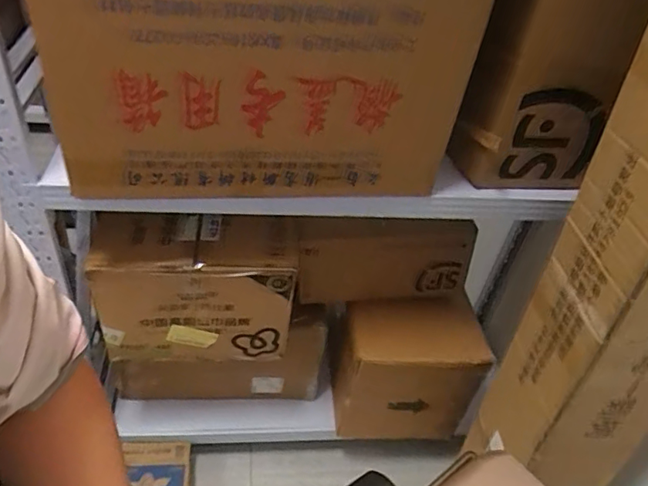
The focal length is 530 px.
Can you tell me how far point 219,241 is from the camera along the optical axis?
105.2cm

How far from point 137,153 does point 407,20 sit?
16.52 inches

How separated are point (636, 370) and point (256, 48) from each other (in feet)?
2.373

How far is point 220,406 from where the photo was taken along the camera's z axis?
4.693ft

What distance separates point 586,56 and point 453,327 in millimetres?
663

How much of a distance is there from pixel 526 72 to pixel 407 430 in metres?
0.932

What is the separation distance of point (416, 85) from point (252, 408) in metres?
1.028

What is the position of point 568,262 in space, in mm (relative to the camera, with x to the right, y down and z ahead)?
(393, 32, 874)

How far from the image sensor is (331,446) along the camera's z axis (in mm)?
1525

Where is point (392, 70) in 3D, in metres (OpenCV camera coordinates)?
(0.095, -0.241, 0.746)

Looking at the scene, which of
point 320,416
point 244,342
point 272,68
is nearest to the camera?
point 272,68

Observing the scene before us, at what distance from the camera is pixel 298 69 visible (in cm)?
71.6

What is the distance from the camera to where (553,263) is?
2.971 ft

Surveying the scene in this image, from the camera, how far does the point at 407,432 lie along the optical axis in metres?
1.375

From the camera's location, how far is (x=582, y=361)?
841mm

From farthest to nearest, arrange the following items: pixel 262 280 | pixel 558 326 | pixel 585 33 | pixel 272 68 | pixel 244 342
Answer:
1. pixel 244 342
2. pixel 262 280
3. pixel 558 326
4. pixel 585 33
5. pixel 272 68

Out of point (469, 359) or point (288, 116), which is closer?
point (288, 116)

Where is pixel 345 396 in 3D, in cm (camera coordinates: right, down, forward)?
(5.4, 40.0, 137.8)

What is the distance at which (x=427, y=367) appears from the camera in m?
1.234

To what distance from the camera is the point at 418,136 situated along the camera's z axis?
902 mm

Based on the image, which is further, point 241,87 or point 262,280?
point 262,280

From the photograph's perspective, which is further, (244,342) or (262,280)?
(244,342)

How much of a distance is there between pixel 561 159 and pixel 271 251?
53.3cm
